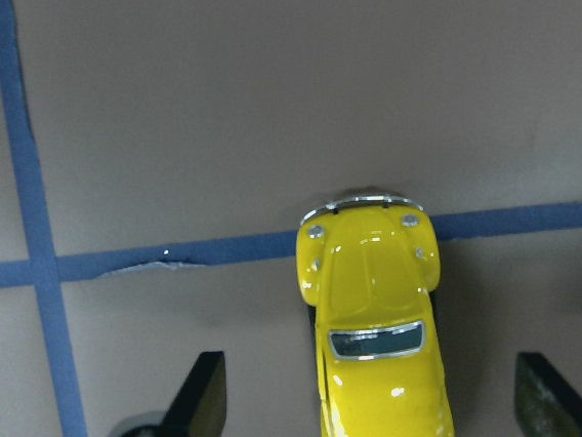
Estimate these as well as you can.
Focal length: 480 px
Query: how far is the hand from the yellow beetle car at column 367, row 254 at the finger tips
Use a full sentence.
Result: The gap from the gripper tips to the yellow beetle car at column 367, row 254 is around 1.5 inches.
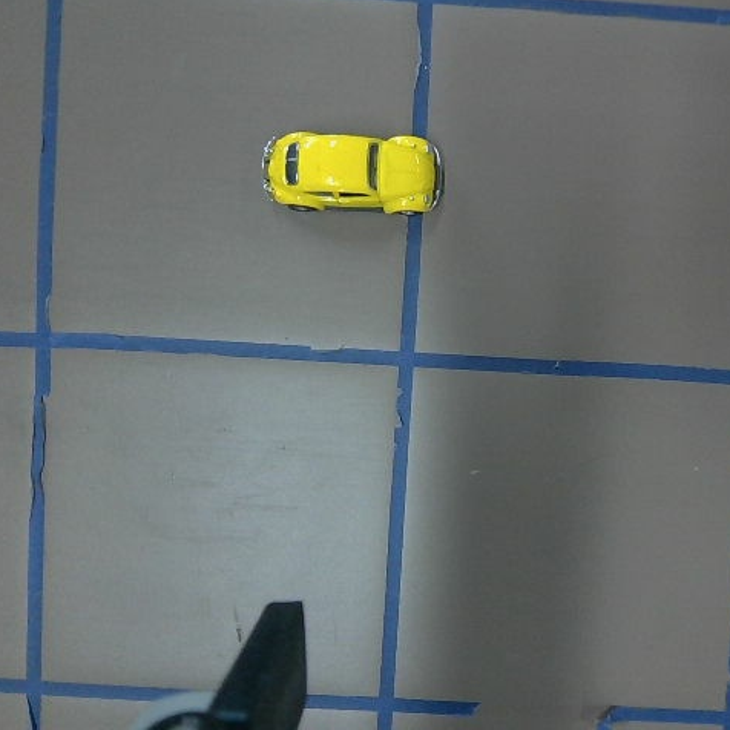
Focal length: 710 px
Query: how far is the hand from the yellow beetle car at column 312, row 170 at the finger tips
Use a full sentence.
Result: The gap from the gripper tips to the yellow beetle car at column 312, row 170 is around 13.5 inches.
